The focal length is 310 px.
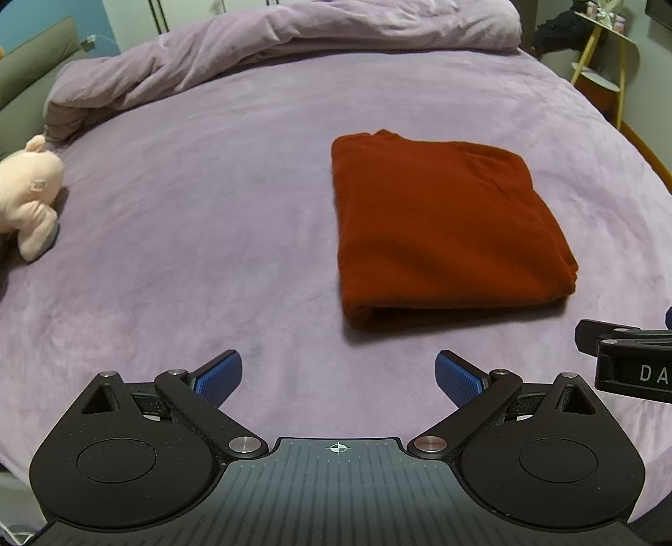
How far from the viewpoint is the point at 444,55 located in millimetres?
637

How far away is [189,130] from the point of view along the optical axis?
20.68 inches

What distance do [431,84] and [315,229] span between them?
447 mm

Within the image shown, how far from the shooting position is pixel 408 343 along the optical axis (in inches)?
9.84

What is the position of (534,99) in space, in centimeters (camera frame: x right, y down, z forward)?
(41.0, -37.2, 48.1)

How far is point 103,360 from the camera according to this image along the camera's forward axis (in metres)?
0.265

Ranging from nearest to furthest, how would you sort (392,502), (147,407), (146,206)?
(392,502) → (147,407) → (146,206)

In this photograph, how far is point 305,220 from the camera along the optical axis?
1.126 feet

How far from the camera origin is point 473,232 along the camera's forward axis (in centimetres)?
25.3

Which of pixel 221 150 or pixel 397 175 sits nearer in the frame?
pixel 397 175

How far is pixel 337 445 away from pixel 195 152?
537 millimetres

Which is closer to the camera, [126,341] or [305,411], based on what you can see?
[305,411]

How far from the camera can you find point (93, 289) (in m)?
0.324

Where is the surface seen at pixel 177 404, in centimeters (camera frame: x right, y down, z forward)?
(-4.4, 3.5, 7.4)

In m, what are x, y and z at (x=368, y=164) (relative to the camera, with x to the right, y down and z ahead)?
(0.032, -0.118, 0.312)

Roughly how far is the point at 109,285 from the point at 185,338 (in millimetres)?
161

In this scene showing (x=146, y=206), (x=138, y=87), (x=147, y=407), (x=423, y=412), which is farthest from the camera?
(x=138, y=87)

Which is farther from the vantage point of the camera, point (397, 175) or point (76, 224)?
point (76, 224)

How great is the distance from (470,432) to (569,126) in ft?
2.093

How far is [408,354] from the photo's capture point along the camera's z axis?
24.5cm

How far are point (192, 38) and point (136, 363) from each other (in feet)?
2.912

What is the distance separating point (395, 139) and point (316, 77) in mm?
378

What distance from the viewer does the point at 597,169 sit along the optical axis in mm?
356
